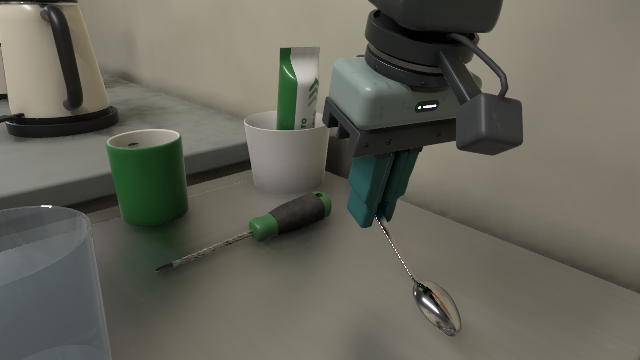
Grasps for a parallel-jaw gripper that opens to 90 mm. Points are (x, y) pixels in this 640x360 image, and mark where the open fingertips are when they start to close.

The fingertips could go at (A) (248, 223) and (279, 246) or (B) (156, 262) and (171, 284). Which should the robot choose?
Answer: A

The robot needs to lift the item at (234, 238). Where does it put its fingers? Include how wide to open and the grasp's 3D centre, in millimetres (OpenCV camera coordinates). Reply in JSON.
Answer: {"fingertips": [[242, 230], [263, 247]], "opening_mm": 43, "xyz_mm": [-71, 62, 433]}

